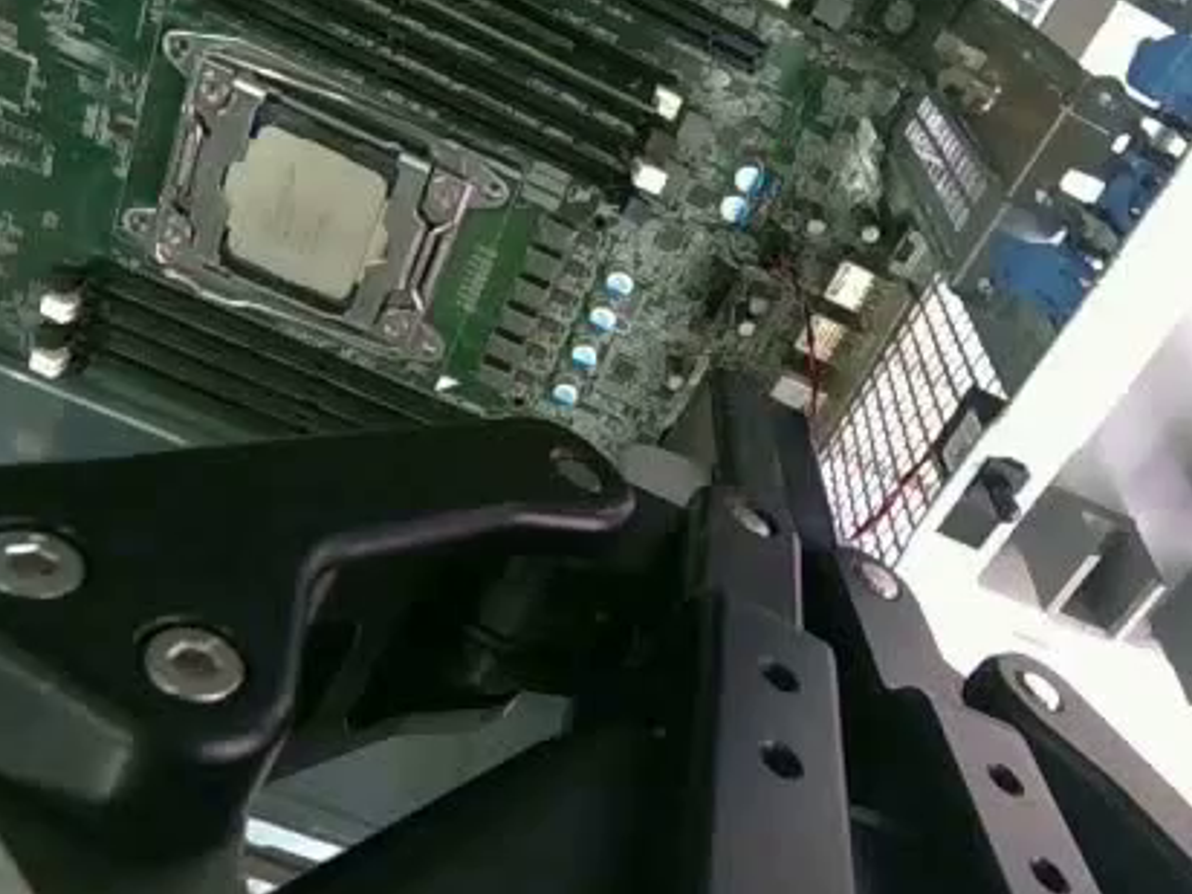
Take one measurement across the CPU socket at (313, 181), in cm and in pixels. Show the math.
Physical size ~ 7.7 cm
Edges: (267, 312), (350, 80)
Size in the image = sqrt((350 - 267)**2 + (312 - 80)**2) = 246 px
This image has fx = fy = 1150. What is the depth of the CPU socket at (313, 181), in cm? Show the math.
Distance from the camera = focal length * physical size / size in the image = 1150 * 7.7 / 246 = 36.0 cm
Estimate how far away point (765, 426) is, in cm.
15.5
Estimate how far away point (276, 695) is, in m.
0.074
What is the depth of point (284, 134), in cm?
32.3
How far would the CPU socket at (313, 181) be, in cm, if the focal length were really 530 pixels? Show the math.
Distance from the camera = focal length * physical size / size in the image = 530 * 7.7 / 246 = 16.6 cm
